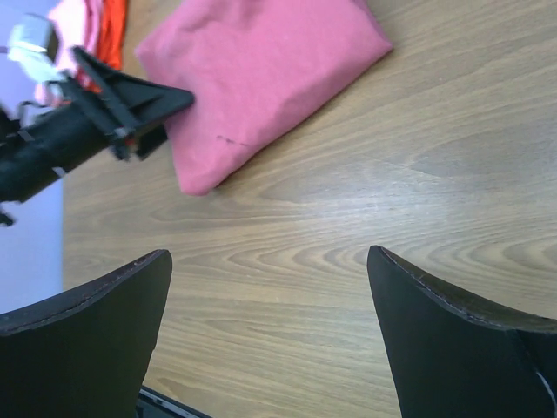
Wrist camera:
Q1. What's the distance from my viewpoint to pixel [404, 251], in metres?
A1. 0.261 m.

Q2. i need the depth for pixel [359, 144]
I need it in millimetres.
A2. 289 mm.

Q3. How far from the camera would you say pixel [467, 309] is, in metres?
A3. 0.079 m.

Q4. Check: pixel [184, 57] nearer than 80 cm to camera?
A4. Yes.

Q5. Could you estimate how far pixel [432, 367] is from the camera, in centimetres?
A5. 8.7 cm.

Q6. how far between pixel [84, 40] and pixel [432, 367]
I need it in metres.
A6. 0.658 m.

